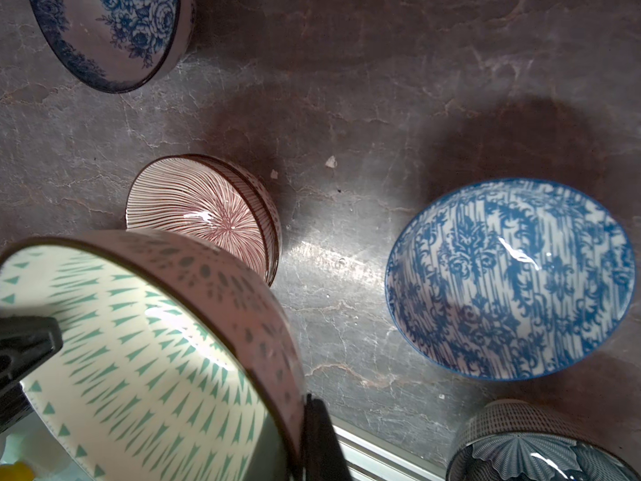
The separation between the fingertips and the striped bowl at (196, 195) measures 16.5 centimetres.
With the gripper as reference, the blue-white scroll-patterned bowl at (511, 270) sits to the right.
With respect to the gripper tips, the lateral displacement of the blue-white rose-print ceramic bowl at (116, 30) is 13.7 centimetres to the left.
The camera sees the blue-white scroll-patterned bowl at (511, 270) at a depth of 20.4 centimetres.
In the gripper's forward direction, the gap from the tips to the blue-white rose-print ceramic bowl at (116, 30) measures 20.9 centimetres.
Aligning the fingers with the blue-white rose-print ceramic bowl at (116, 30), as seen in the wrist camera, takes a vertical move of 12.3 centimetres up.
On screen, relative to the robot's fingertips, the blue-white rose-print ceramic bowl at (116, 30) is higher.
